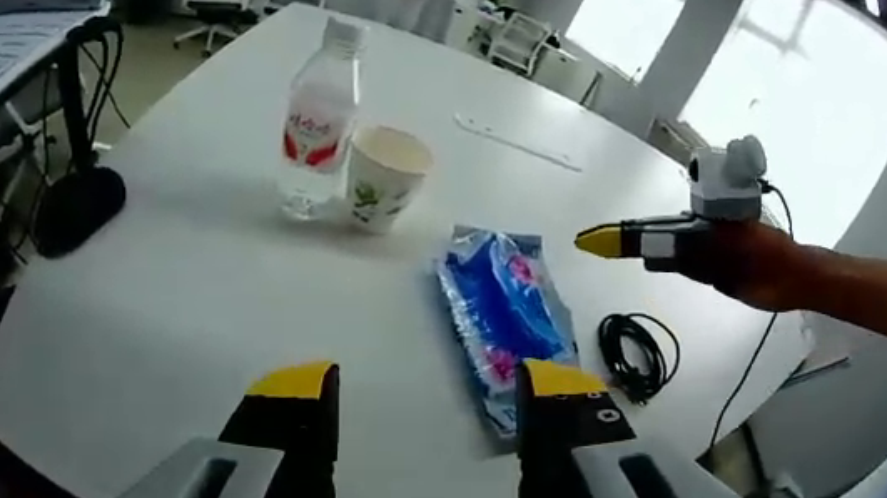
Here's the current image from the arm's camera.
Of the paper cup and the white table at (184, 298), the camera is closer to the white table.
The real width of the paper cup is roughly 6.0 cm.
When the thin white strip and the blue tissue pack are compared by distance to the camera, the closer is the blue tissue pack.
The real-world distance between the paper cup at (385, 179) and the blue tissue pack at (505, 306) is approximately 14.0 cm.
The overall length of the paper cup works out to 9.4 cm.
